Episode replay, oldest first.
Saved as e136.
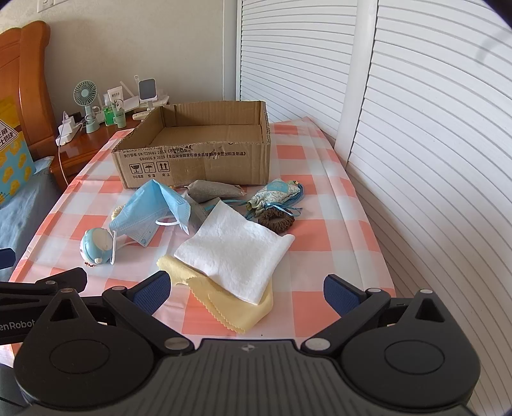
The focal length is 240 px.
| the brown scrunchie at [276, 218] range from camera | 32 centimeters |
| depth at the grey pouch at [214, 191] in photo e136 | 32 centimeters |
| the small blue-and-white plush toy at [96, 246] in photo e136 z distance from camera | 24 centimeters |
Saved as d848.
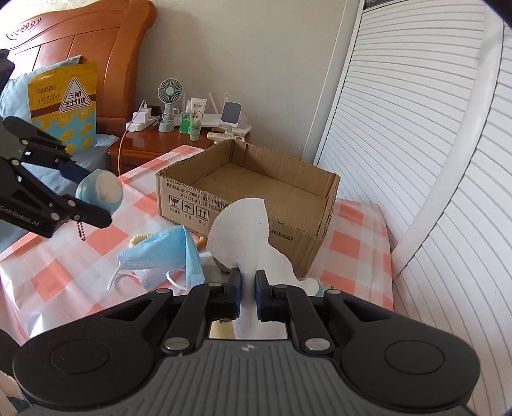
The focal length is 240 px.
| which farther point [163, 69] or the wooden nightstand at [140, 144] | point [163, 69] |
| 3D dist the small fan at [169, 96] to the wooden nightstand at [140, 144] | 22 centimeters |
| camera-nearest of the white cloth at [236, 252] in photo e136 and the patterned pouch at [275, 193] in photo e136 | the white cloth |
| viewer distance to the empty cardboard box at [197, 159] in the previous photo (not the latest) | 34 centimeters |
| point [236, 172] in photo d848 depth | 50 centimeters |
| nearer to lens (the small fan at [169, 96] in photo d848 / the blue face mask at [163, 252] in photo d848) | the blue face mask |
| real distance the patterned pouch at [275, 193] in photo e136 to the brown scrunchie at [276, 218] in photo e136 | 3 centimeters |
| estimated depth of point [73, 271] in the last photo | 25 centimeters |
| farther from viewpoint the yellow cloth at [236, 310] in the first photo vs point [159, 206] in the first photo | point [159, 206] in the first photo |
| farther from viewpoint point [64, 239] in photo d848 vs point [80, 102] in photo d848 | point [80, 102] in photo d848 |
